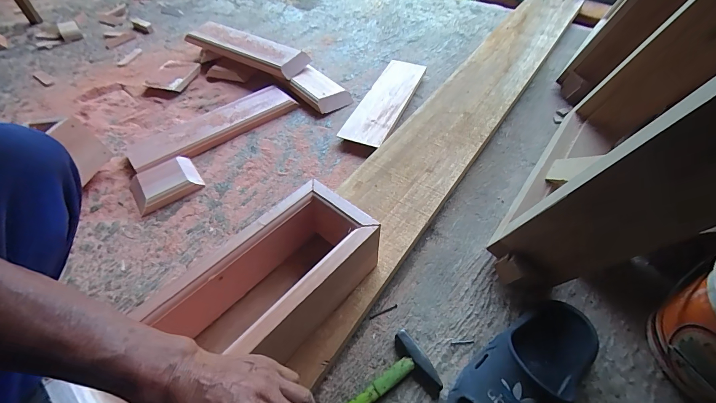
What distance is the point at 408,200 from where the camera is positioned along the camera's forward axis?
648mm

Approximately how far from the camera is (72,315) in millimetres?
269

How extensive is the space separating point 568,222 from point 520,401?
0.236 meters

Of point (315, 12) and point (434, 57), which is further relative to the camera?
point (315, 12)

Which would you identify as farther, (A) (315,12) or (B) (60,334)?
(A) (315,12)

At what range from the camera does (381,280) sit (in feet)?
1.772

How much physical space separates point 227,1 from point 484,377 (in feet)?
5.294

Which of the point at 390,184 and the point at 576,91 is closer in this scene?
the point at 390,184

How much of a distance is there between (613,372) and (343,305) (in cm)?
40.5

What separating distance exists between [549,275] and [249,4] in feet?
5.003

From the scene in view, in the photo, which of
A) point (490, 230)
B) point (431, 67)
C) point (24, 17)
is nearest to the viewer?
point (490, 230)

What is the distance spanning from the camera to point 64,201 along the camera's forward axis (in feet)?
1.152

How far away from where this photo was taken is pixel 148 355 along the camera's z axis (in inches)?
11.12

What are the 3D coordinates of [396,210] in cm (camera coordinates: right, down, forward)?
(7.3, 1.8, 63.3)

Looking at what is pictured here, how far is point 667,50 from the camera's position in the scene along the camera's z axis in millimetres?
587

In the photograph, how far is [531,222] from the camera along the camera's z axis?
18.77 inches

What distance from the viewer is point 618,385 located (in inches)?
18.36

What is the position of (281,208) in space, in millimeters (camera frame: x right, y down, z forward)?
(-116, 11, 497)

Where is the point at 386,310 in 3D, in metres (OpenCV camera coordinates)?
(0.046, 0.180, 0.544)

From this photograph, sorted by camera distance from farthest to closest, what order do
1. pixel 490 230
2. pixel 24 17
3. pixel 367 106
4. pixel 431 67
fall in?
pixel 24 17 → pixel 431 67 → pixel 367 106 → pixel 490 230

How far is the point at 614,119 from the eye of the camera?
704 mm

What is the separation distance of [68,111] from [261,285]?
0.836 metres

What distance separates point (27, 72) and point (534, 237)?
1496mm
